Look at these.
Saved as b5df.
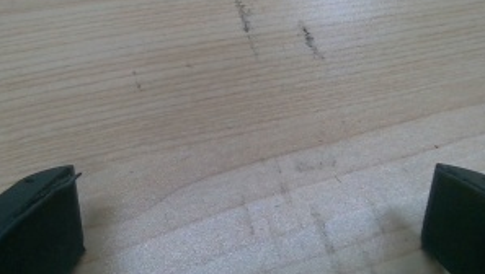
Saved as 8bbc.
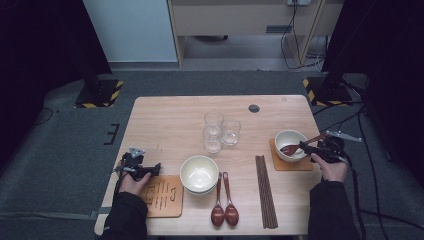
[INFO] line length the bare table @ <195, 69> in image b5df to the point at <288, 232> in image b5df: 64 millimeters
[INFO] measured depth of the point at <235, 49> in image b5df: 132 millimeters
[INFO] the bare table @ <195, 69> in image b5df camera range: 126 millimeters
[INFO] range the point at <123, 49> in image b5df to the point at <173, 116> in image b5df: 35 millimeters
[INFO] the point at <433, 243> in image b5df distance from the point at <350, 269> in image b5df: 22 millimeters
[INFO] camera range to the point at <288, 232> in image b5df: 100 millimeters
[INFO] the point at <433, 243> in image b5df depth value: 95 millimeters
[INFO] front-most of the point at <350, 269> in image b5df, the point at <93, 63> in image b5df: The point at <350, 269> in image b5df
